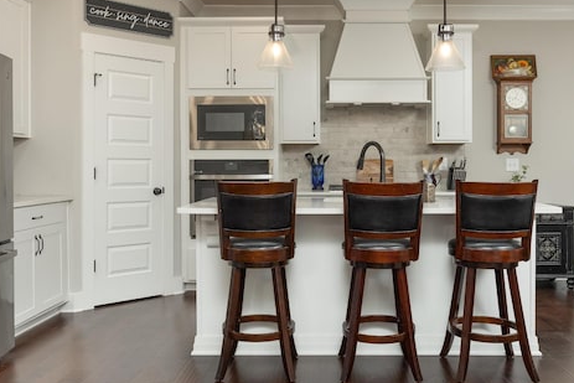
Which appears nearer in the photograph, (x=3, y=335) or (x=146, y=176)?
(x=3, y=335)

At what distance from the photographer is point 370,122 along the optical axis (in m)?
5.38

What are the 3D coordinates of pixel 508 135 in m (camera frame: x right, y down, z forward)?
(2.14, -0.54, 5.28)

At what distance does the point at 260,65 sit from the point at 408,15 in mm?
2106

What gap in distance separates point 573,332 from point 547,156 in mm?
2300

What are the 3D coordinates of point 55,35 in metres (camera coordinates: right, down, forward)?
(-1.78, -1.20, 4.22)

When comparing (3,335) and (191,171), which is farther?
(191,171)

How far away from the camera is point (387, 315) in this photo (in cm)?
315

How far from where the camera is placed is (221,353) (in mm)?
2932

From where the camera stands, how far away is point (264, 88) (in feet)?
15.9

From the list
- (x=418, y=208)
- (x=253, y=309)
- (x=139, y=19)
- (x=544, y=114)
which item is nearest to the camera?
(x=418, y=208)

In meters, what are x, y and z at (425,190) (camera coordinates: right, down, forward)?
(0.78, -0.01, 3.12)

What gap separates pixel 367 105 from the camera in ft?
17.6

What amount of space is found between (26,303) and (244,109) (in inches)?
90.1

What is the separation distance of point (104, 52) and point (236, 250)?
2.41 m

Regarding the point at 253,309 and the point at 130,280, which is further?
the point at 130,280

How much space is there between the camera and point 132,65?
4.49 m

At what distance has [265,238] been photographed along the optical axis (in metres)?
2.74

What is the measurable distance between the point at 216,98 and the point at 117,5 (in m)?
1.10

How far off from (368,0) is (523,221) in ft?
9.73

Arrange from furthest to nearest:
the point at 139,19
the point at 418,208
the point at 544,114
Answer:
1. the point at 544,114
2. the point at 139,19
3. the point at 418,208

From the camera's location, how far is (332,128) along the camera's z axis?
5.38m

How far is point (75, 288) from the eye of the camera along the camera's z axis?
4.28 meters
